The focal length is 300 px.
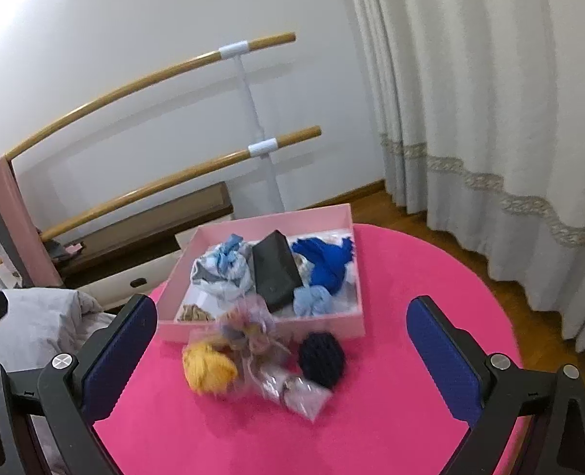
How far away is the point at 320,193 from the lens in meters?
1.905

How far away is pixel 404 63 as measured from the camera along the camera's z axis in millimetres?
1138

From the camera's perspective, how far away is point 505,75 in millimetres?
689

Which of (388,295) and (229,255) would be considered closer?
(388,295)

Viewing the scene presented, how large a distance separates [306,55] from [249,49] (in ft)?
1.494

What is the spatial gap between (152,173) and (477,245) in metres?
1.729

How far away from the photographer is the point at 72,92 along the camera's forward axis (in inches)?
43.43

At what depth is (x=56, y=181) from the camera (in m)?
1.309

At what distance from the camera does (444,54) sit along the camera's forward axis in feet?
3.087

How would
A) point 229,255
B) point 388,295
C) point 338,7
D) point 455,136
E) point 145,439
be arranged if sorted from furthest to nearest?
point 338,7, point 455,136, point 229,255, point 388,295, point 145,439

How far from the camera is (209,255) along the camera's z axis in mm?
434

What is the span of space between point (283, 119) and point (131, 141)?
0.852 meters

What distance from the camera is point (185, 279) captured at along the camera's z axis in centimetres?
48.5

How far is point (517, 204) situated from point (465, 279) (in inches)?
31.12

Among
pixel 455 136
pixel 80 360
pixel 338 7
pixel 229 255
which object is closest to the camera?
pixel 80 360

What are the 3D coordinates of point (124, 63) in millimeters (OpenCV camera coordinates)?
(-849, -866, 1139)

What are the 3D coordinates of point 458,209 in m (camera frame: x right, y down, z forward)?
(0.796, -0.118, 1.274)

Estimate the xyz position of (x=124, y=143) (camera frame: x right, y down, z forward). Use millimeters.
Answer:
(-900, -491, 1355)

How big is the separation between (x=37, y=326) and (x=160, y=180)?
0.899 meters

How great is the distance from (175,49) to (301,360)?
1.517 meters

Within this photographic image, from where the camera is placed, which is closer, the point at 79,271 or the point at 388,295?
the point at 388,295

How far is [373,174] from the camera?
1.947 metres

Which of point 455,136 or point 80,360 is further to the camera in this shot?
point 455,136
